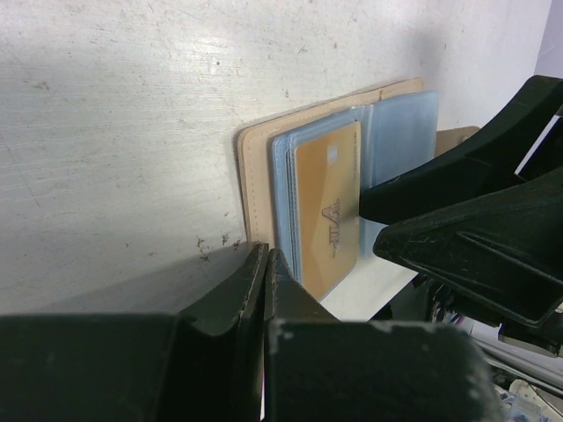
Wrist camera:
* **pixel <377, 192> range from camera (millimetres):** 193
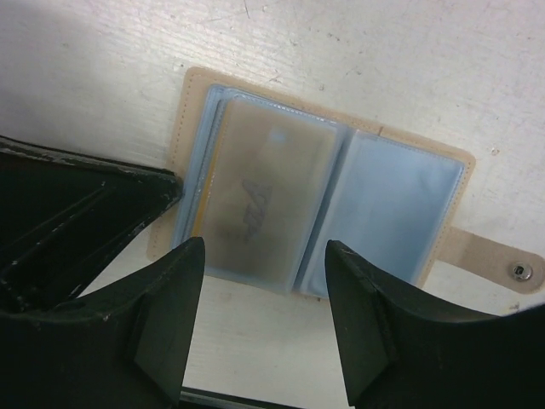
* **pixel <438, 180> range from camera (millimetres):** 187
